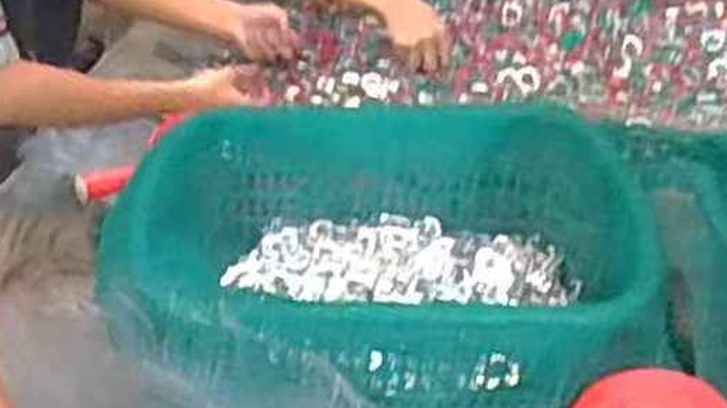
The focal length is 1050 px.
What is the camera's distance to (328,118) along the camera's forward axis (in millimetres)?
1192

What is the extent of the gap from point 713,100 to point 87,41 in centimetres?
107.1

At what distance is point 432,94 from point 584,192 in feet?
1.516

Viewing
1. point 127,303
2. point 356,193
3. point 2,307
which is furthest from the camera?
point 356,193

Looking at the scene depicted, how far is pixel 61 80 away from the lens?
126.7 centimetres

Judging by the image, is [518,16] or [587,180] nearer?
[587,180]

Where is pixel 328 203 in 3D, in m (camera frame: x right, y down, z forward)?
(-0.041, -0.001, 1.193)

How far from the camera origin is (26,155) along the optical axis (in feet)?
4.469

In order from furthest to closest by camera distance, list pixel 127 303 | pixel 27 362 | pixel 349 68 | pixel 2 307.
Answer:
pixel 349 68 → pixel 2 307 → pixel 27 362 → pixel 127 303

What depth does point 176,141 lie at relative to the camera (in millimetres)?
1107

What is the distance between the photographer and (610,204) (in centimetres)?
107.9

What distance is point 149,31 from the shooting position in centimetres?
163.8

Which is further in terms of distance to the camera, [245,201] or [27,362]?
[245,201]

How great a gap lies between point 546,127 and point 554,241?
0.124 metres

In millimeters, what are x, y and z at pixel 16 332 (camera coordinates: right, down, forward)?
(-350, 130, 1024)

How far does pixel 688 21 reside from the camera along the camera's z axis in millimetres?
1691

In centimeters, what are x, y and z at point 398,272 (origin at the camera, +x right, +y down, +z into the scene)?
(3.6, 7.1, 110.7)

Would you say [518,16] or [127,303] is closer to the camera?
[127,303]

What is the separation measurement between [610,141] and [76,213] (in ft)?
2.037

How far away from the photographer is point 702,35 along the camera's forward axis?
1.649 m

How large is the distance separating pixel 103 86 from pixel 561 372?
67.2 cm

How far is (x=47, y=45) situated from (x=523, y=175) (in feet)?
2.270

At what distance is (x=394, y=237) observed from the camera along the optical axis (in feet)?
3.796
